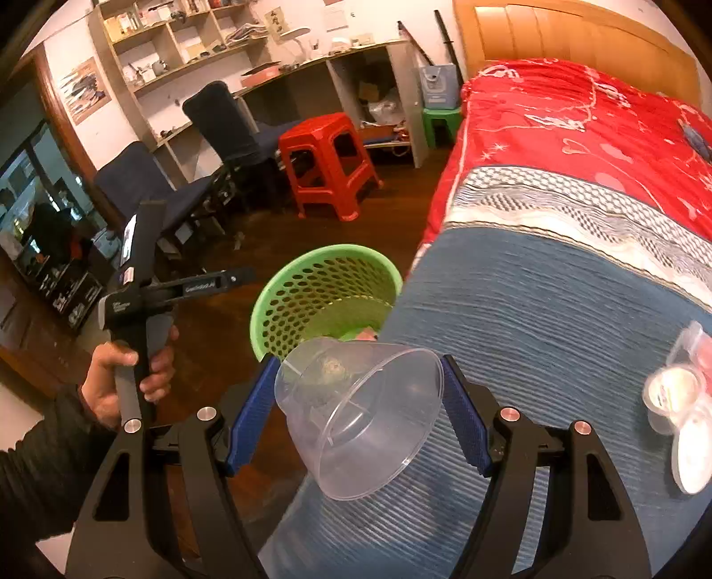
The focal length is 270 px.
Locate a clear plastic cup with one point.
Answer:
[378, 445]

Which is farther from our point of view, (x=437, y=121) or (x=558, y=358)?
(x=437, y=121)

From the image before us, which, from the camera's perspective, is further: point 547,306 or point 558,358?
point 547,306

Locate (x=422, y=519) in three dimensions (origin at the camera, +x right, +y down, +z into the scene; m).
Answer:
(0.042, 0.152, 0.128)

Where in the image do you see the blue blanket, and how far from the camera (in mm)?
(556,311), 199 mm

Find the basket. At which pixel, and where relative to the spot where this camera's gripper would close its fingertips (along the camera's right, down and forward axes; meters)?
(329, 251), offset (-0.055, -0.104, 0.380)

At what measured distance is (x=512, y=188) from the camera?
33.4cm

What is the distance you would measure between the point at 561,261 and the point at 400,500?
0.879 feet

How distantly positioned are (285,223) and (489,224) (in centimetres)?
128.9

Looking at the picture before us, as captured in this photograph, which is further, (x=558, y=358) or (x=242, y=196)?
(x=242, y=196)

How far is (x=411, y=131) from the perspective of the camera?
51.43 inches

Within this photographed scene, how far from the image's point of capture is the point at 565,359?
0.561 ft

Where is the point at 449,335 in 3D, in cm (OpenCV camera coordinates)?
(8.0, 4.2, 22.8)

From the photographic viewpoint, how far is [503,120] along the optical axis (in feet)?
1.676

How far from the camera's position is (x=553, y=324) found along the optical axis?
19.3 centimetres

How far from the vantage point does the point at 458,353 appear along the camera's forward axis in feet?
0.696

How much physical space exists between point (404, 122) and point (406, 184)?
39.8cm

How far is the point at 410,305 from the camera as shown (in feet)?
0.936

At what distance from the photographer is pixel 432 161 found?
1460mm

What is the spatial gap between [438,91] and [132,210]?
1.893 metres
